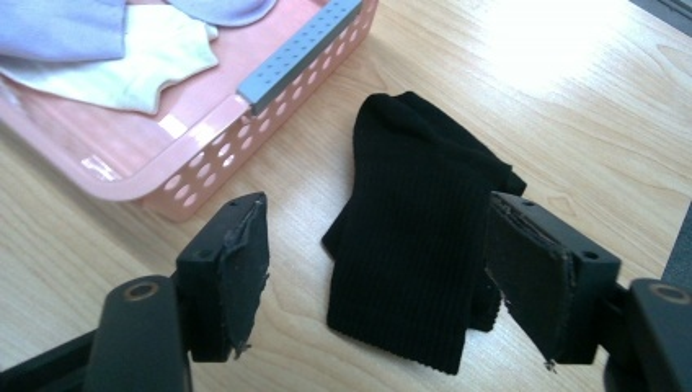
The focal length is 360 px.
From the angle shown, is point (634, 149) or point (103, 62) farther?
point (634, 149)

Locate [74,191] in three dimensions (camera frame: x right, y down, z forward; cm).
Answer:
(-16.2, -0.3, 21.0)

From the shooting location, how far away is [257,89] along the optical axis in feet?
0.491

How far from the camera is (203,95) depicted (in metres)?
0.235

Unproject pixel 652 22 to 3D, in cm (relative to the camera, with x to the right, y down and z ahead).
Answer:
(26.3, -15.0, 30.2)

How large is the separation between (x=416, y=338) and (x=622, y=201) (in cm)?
18.4

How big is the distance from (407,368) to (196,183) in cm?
15.5

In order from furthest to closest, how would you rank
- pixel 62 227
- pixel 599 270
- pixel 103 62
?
pixel 103 62 → pixel 62 227 → pixel 599 270

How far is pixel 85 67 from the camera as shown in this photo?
22.4cm

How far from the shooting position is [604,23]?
29.5 cm

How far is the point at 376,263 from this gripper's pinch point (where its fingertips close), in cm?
8.6

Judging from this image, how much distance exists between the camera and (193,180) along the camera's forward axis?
18.0 cm

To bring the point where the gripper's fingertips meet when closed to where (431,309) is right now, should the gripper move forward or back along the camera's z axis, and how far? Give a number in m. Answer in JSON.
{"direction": "forward", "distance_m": 0.074}

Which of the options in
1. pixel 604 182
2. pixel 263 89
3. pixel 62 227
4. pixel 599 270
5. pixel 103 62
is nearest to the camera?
pixel 599 270

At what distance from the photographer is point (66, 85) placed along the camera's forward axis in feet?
0.721

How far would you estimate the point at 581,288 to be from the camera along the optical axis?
67mm

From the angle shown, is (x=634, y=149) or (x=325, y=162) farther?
(x=634, y=149)

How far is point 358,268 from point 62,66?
0.732 ft

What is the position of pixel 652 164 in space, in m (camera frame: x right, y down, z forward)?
(0.227, -0.024, 0.259)

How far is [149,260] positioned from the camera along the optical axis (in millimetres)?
203

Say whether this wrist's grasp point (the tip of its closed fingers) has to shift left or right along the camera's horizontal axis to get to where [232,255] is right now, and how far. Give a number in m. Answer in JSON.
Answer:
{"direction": "left", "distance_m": 0.032}

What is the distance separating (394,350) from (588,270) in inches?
5.55

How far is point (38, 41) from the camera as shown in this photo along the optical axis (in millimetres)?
212

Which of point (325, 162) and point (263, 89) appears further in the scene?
point (325, 162)

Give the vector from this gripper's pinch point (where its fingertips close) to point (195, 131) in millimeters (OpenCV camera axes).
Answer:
(-69, -35, 30)

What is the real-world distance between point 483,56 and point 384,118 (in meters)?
0.123

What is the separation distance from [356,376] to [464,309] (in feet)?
0.232
